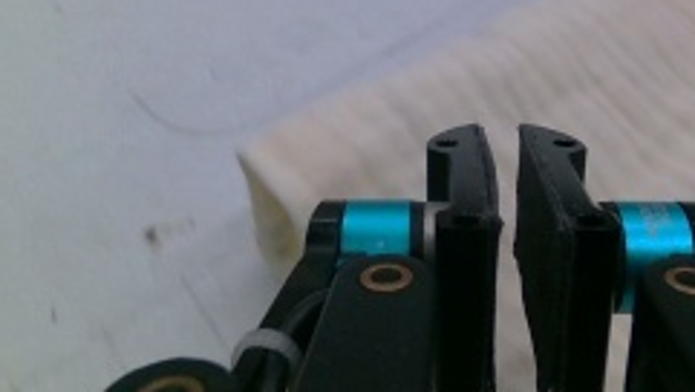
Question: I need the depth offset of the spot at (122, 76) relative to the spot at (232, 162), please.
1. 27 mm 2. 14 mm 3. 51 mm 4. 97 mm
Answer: 1

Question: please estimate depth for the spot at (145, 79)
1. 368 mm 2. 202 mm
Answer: 2

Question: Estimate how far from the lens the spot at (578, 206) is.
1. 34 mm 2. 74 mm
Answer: 2

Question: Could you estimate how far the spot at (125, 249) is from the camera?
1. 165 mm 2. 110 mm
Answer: 1

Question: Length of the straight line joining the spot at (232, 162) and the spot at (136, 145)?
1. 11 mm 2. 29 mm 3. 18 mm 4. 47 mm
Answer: 2

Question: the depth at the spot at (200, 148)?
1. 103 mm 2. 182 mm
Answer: 2

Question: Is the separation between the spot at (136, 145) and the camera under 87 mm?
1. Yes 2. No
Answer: 2

